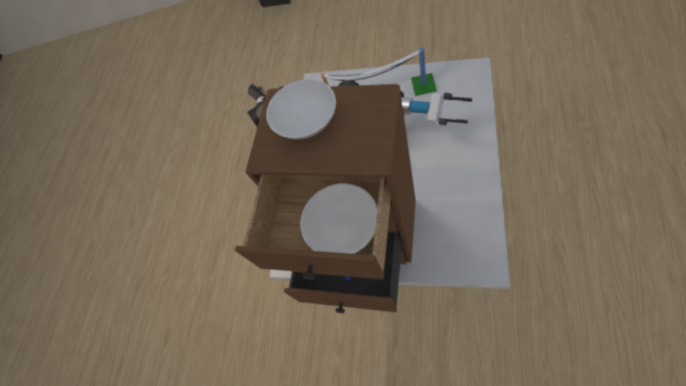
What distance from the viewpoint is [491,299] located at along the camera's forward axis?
6.403 ft

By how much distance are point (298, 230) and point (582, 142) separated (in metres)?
1.905

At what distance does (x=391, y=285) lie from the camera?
107.7cm

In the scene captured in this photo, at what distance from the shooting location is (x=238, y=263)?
233.7 cm

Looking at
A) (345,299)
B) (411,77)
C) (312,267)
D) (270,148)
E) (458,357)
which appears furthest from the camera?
(458,357)

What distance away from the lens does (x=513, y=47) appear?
2588 mm

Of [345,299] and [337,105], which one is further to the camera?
[345,299]

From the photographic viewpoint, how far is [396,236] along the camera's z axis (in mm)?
1135

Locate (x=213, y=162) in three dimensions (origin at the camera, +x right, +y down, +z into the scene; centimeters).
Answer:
(-87.1, -20.4, 271.0)

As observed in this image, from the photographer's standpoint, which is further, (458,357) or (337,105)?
(458,357)

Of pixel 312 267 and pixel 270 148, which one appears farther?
pixel 270 148

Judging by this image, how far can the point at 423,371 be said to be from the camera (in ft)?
6.158

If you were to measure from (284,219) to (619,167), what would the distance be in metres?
1.937

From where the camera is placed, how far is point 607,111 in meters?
2.251

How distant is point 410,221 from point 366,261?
555 mm

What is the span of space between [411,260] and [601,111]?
65.20 inches

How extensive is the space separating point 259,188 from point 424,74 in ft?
3.246

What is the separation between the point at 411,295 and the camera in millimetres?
2042

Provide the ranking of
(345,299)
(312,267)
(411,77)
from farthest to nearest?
(411,77) > (345,299) > (312,267)

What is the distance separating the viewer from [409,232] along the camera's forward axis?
128.9cm

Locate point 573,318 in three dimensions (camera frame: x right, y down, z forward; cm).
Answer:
(105.4, 57.4, 183.9)

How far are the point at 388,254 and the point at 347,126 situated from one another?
0.488 meters

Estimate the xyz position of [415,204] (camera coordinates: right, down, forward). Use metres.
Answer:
(0.263, 0.040, 1.460)
